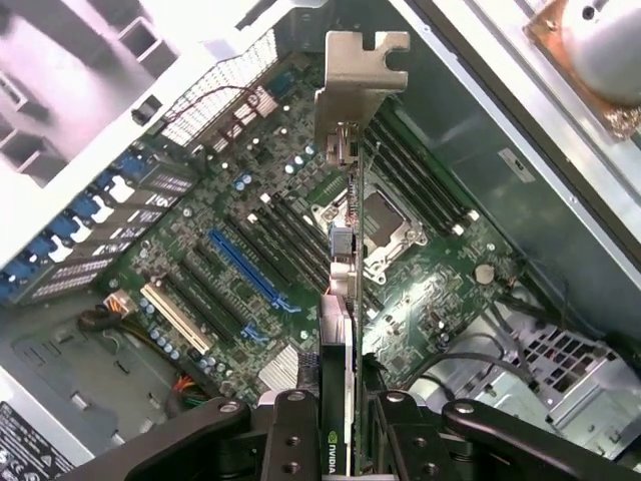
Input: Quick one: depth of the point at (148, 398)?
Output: Approx. 33.1 cm.
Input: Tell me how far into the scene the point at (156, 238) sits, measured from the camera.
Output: Approx. 38.3 cm.
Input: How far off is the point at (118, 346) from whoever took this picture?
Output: Approx. 34.3 cm.
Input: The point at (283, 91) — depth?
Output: Approx. 37.4 cm.
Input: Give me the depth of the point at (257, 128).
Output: Approx. 37.8 cm.
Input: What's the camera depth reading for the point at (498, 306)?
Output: Approx. 40.7 cm.
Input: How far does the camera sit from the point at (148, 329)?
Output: Approx. 38.6 cm.
